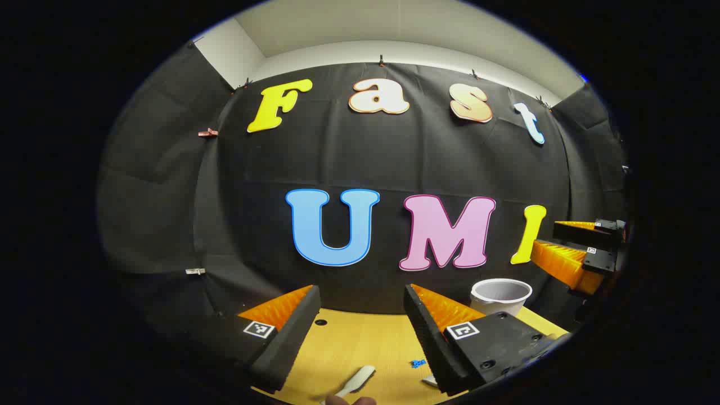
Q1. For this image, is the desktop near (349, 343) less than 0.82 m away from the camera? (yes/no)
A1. Yes.

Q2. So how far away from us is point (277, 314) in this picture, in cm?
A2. I'd estimate 8.2 cm.

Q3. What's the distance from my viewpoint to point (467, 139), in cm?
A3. It's about 54.9 cm away.

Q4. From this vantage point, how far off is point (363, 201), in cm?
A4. 58.7 cm or so.

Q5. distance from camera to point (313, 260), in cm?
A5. That's 61.6 cm.

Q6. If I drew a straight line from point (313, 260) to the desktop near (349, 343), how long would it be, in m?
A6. It comes to 0.383 m.

